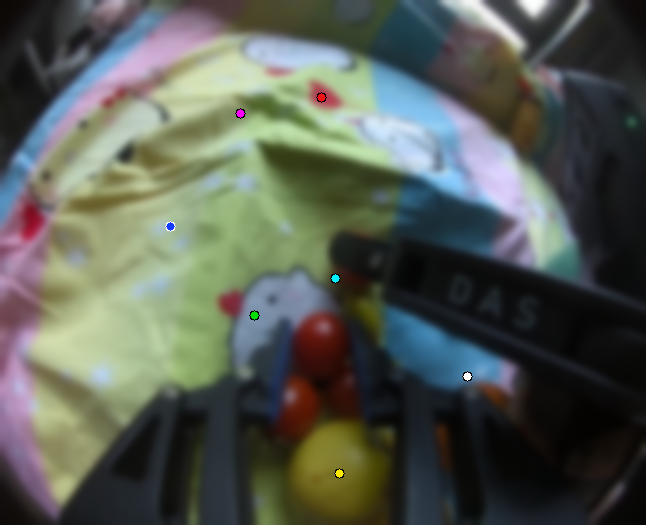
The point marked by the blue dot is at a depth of 116 millimeters.
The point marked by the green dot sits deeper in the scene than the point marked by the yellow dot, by 46 millimeters.
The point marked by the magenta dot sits 155 millimeters from the camera.
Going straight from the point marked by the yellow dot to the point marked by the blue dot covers 140 millimeters.
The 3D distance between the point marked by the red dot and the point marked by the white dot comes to 272 millimeters.
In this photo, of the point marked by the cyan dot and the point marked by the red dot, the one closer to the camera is the point marked by the cyan dot.
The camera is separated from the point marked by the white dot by 147 millimeters.
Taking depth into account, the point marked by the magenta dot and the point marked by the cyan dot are 141 millimeters apart.
